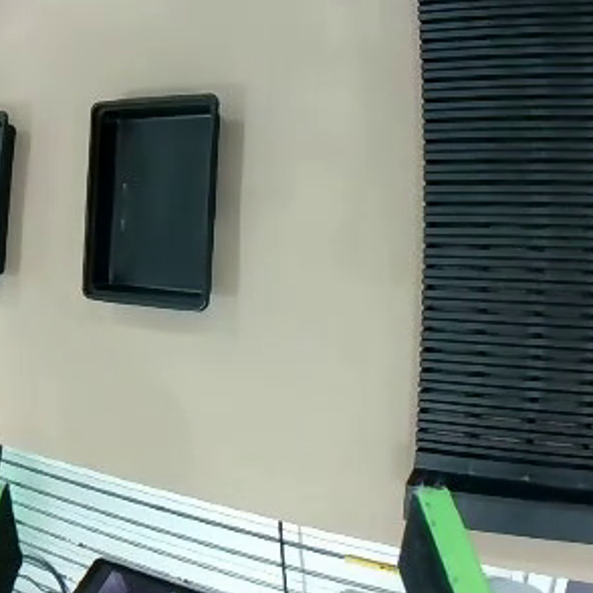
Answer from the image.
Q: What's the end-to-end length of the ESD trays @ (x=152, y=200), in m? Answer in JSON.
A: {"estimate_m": 0.191}
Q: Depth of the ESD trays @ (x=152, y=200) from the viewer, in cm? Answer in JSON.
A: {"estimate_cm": 68.0}
